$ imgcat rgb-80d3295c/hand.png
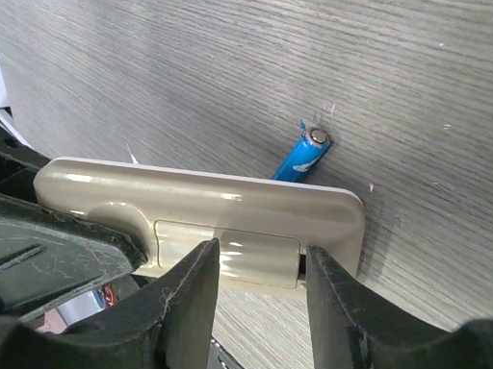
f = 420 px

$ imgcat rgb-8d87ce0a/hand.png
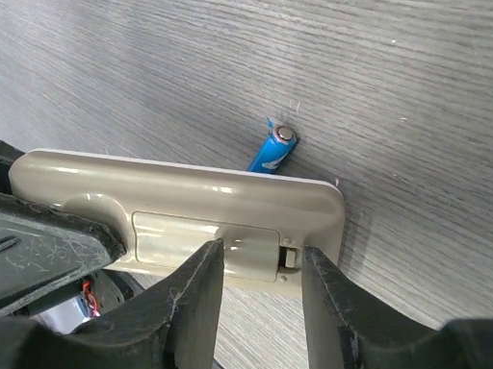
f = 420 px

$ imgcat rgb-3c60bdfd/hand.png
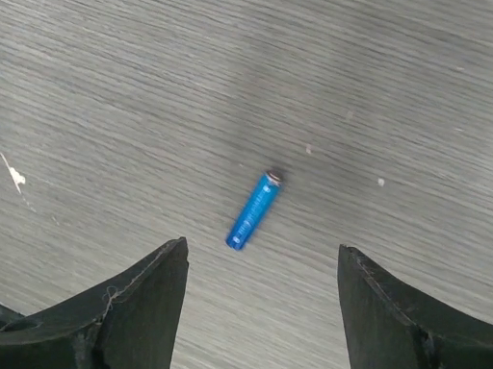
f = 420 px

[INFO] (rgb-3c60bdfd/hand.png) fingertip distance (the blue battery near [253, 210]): 0.047 m
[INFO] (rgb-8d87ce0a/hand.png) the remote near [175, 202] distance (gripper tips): 0.036 m
